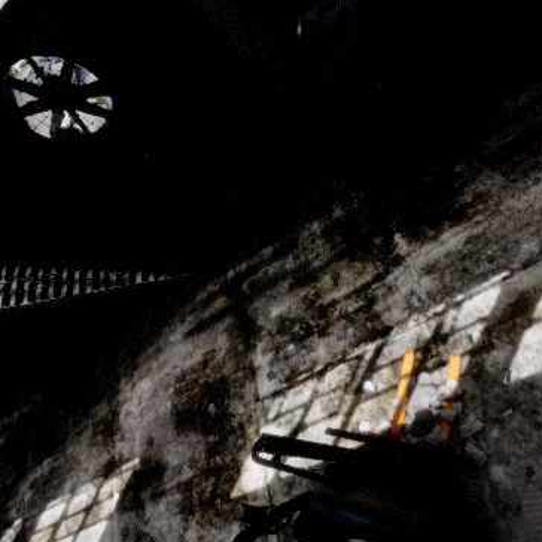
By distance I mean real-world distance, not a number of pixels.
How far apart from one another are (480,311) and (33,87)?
952cm

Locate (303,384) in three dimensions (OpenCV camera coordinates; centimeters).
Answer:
(47, 161, 654)

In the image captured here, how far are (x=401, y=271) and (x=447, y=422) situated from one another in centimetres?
208

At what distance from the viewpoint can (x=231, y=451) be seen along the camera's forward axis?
22.7 ft

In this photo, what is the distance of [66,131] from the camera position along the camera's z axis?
11589 mm

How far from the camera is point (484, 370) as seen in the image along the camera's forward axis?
5.00 meters

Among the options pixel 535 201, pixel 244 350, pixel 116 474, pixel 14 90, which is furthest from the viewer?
pixel 14 90

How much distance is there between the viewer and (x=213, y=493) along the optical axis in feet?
22.4

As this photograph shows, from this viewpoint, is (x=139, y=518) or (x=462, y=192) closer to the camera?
(x=462, y=192)

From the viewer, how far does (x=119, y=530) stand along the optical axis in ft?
25.5

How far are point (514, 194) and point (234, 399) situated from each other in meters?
4.87

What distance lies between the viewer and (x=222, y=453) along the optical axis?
700cm

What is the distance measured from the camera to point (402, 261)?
20.6 feet

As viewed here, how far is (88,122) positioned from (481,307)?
9.92 metres

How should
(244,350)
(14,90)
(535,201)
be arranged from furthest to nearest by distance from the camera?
(14,90)
(244,350)
(535,201)

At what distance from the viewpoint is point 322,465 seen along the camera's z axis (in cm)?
586

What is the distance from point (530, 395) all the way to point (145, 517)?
6.08 meters

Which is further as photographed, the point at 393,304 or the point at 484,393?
the point at 393,304

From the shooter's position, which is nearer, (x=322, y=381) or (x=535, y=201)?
(x=535, y=201)

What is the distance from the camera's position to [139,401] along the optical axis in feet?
28.5

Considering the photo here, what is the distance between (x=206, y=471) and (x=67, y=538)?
11.2 feet

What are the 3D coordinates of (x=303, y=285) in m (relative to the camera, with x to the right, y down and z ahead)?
(0.52, 0.24, 7.27)

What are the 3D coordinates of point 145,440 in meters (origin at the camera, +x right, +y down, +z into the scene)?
(-2.08, 2.89, 8.22)
